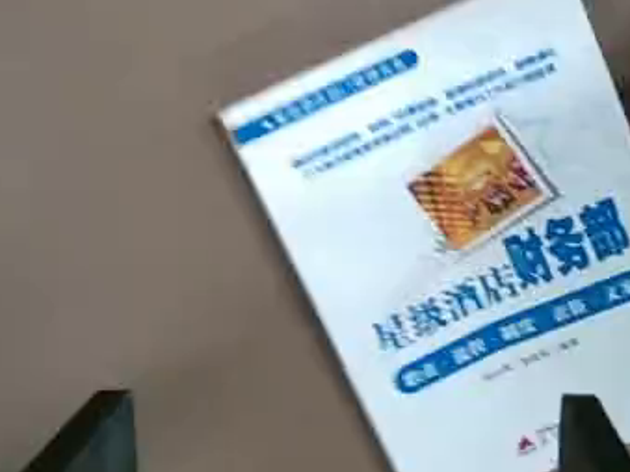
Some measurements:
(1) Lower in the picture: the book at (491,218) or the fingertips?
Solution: the fingertips
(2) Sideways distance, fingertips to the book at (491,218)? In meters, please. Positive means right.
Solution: 0.054
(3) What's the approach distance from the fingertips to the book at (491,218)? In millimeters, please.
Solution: 196
